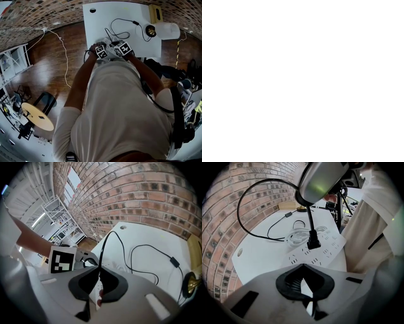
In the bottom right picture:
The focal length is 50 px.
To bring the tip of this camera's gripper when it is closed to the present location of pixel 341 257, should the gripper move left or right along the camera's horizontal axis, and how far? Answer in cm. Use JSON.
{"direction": "right", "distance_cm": 13.3}

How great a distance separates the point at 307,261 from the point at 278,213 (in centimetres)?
50.6

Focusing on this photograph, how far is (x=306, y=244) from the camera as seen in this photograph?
0.144 m

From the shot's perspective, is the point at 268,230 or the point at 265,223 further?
the point at 265,223

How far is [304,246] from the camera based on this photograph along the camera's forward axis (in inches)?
5.58

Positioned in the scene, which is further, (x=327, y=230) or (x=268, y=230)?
(x=268, y=230)

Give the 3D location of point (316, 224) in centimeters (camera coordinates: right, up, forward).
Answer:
(7.7, 9.6, 26.6)

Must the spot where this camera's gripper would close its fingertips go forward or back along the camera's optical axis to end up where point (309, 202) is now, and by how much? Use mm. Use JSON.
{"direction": "back", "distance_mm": 68}

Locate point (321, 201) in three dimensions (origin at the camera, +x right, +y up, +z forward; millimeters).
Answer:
(1186, 2515, 2441)

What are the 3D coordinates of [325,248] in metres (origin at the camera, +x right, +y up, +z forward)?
(0.066, -0.022, 0.133)

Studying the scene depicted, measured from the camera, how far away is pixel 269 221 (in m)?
0.317

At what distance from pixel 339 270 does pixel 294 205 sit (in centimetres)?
60.4

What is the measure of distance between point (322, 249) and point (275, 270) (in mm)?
159

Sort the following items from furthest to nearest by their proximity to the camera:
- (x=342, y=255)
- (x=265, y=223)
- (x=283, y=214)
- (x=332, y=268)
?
(x=283, y=214) > (x=265, y=223) > (x=342, y=255) > (x=332, y=268)

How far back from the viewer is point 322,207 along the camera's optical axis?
104.66 inches

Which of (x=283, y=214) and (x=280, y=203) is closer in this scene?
(x=283, y=214)

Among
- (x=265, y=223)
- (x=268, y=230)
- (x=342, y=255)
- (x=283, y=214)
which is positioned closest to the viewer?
(x=342, y=255)

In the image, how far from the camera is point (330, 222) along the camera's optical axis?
29.4 cm

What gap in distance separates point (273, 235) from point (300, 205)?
1.295 ft

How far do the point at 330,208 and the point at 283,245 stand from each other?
2.699m

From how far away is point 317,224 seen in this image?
268mm

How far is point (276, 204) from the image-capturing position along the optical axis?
0.435m

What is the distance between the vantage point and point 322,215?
36.4cm

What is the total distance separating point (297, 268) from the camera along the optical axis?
3.31 inches

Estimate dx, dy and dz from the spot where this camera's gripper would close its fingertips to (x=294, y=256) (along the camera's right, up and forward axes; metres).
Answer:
(-0.032, 0.012, 0.013)

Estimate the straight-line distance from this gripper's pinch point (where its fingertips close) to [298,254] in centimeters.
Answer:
3.3

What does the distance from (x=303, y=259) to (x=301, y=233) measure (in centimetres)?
8.6
